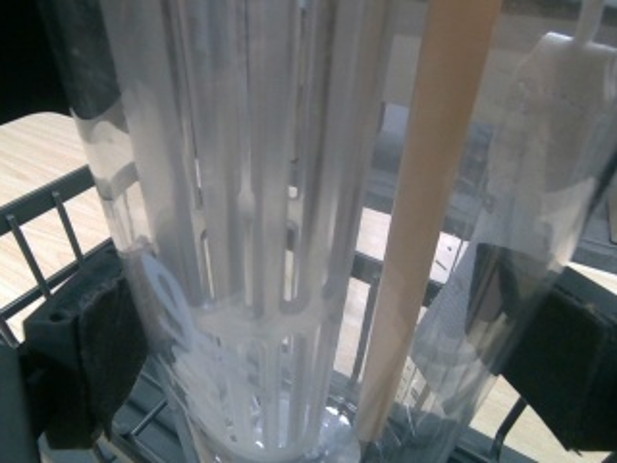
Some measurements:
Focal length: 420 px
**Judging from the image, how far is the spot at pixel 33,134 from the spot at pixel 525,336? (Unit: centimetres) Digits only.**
48.1

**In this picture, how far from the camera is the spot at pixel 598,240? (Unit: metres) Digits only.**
1.408

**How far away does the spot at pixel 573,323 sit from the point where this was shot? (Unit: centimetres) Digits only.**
7.3

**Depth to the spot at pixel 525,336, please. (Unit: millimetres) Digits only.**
83

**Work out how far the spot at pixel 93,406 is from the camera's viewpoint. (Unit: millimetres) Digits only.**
66

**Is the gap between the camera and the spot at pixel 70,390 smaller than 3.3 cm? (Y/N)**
N

